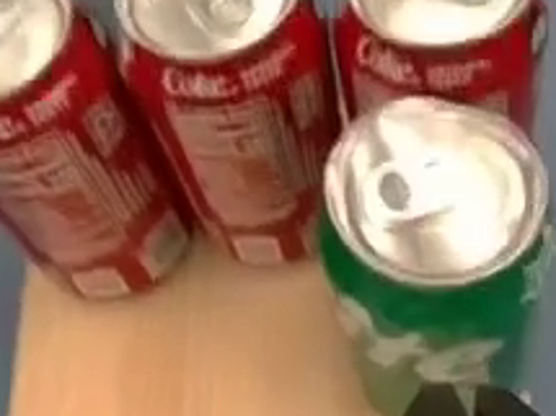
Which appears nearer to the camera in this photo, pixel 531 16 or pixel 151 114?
pixel 531 16

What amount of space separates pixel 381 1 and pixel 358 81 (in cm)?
2.4

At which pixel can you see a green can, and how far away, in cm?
(438, 254), 19.7 cm

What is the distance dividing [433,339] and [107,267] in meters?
0.145

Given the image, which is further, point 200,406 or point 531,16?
point 200,406

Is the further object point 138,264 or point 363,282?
point 138,264

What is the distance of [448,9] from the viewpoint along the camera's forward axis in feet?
0.783

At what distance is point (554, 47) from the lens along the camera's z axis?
1.412ft

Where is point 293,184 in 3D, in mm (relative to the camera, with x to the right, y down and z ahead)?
(6, -7, 287)

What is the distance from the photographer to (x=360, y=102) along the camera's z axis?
10.16 inches

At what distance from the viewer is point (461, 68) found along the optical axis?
23.4 cm

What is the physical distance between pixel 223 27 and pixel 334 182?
65mm

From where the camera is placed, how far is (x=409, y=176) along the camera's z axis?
0.206 metres

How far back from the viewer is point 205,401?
0.316 metres

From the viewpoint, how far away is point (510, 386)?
10.18 inches

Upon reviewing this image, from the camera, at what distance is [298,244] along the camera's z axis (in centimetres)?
32.0

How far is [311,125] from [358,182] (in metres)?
0.065

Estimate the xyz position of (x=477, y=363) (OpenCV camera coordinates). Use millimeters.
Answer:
(55, 43, 224)
